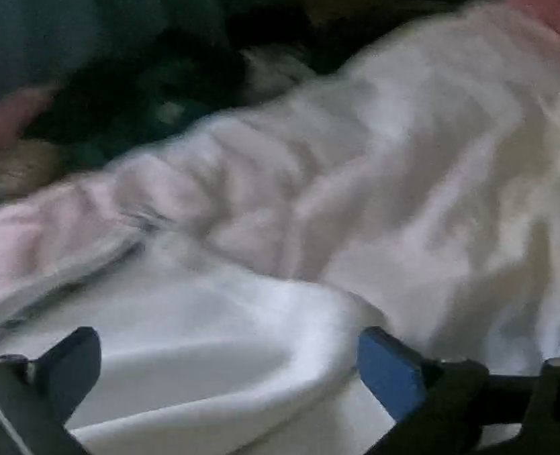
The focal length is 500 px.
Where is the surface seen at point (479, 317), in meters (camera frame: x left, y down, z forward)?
(-0.106, 0.047, 0.248)

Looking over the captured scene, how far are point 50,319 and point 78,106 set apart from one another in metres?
0.924

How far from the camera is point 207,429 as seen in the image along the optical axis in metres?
0.184

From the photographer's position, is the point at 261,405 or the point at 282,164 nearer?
the point at 261,405

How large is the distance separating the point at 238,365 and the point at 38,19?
1.173 m

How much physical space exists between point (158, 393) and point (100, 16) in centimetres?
116.9

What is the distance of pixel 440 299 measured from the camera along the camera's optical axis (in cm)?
26.1

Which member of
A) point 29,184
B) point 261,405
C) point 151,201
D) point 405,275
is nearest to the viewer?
point 261,405

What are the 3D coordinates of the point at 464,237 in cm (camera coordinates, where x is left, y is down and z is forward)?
(-11.7, 0.6, 30.2)

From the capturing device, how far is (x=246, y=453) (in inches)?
7.12

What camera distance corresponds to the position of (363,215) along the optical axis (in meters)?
0.350

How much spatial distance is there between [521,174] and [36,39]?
1169 millimetres

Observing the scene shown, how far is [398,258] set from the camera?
30.3 centimetres

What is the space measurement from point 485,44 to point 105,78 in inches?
36.01

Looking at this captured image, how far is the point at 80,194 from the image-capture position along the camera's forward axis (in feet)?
1.458

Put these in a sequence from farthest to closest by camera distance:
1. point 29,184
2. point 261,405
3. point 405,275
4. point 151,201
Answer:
point 29,184 > point 151,201 > point 405,275 > point 261,405

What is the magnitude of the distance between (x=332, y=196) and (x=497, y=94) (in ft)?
0.713

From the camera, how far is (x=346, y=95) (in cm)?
52.2

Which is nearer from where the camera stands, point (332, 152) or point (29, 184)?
point (332, 152)

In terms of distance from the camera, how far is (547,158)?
13.95 inches

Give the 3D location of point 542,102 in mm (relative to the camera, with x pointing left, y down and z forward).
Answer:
(-252, -118, 422)

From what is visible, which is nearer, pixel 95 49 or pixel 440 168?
pixel 440 168

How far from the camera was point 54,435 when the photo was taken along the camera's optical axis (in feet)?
0.218
